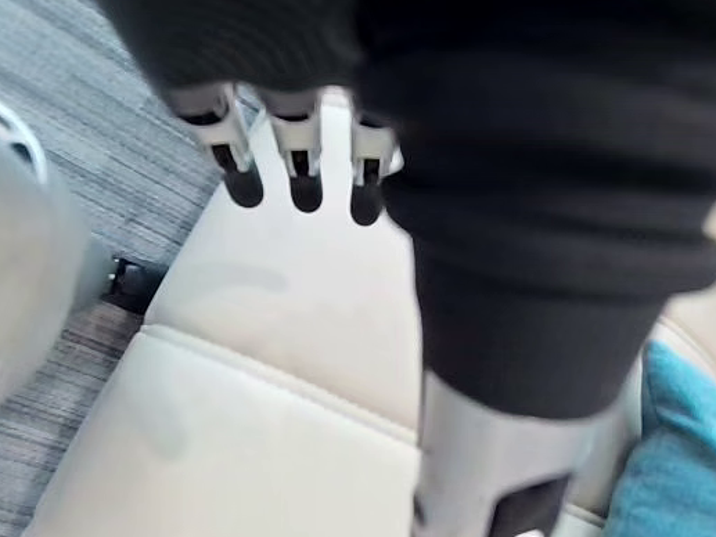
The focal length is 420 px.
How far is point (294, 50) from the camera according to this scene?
64mm

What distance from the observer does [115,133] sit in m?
0.557

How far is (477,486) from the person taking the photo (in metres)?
0.066

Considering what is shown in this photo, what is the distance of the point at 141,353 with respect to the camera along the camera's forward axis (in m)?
0.241

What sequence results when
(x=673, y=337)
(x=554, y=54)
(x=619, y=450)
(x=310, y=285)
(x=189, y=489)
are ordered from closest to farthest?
(x=554, y=54) < (x=189, y=489) < (x=310, y=285) < (x=619, y=450) < (x=673, y=337)

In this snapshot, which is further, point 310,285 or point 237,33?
point 310,285

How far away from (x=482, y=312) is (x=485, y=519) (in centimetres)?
3.9

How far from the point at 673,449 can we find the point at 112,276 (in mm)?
583

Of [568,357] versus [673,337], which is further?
[673,337]

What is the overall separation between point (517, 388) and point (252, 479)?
19.7cm

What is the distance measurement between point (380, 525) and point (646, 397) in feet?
0.766

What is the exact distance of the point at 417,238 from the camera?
0.192 ft

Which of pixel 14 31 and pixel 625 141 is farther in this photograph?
pixel 14 31

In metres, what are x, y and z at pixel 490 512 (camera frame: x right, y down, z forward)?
(0.022, 0.041, 0.068)

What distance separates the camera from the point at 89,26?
0.560 meters

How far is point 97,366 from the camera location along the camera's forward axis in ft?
1.675

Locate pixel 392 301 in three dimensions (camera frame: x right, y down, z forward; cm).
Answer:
(2.2, 2.1, 26.6)

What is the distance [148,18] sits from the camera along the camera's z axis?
0.208 feet

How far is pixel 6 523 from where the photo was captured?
1.466 feet

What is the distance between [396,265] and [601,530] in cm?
27.5

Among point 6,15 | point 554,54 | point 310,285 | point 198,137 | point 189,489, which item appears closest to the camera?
point 554,54

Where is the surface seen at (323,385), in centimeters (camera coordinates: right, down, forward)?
(-2.0, 6.8, 23.8)
